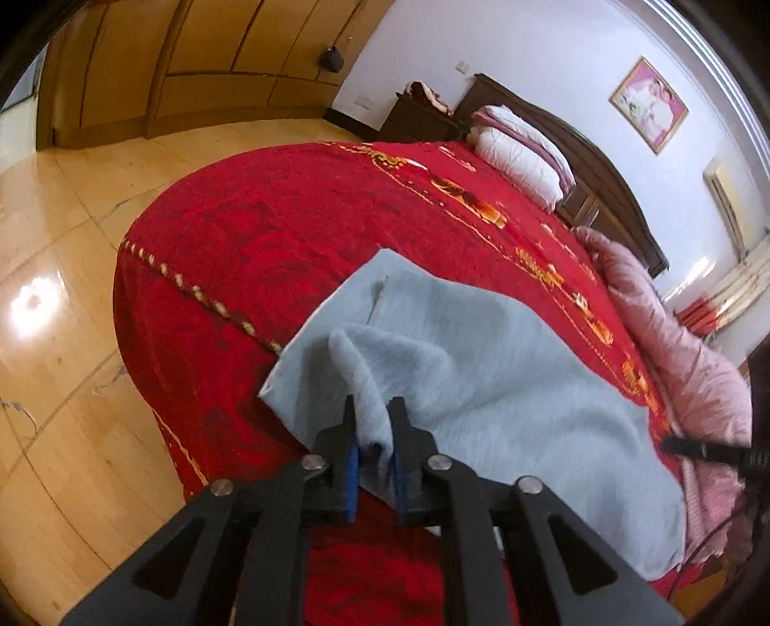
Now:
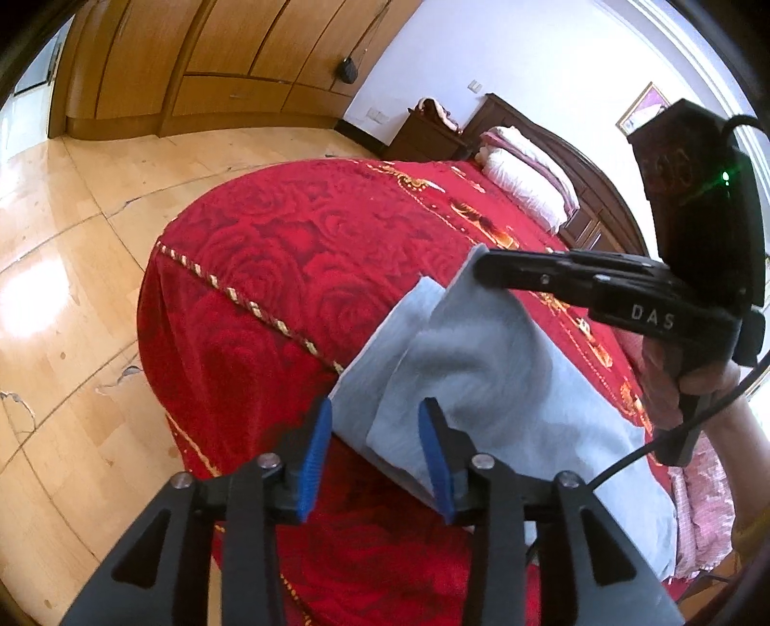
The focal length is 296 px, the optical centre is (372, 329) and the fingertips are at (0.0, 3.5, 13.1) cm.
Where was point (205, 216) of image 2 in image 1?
[163, 209]
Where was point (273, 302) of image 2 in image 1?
[213, 284]
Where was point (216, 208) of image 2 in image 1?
[173, 200]
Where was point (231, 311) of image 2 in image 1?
[177, 297]
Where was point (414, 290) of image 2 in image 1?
[370, 262]
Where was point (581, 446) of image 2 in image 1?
[572, 431]
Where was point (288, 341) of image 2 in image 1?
[226, 322]
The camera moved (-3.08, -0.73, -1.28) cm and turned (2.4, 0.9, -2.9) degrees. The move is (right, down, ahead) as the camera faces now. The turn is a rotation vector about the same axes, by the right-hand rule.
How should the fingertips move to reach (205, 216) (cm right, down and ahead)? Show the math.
In image 1: (163, 209)
Lens distortion: too large to triangulate
Depth by eye ≈ 17.4 cm
Right of the camera ≈ -11.8 cm
Down from the camera ≈ -7.9 cm
From the fingertips = (right, down, depth) - fingertips = (-11.8, -7.9, 17.4) - (0.0, 3.5, 13.1) = (-11.8, -11.4, 4.3) cm
Between the fingers? no
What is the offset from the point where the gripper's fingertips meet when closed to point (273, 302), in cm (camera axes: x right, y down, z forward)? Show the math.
In image 1: (213, 284)
Lens distortion: too large to triangulate
Depth by eye ≈ 14.6 cm
Right of the camera ≈ -5.1 cm
Down from the camera ≈ -1.4 cm
From the fingertips = (right, down, depth) - fingertips = (-5.1, -1.4, 14.6) - (0.0, 3.5, 13.1) = (-5.1, -4.9, 1.5) cm
Between the fingers? no
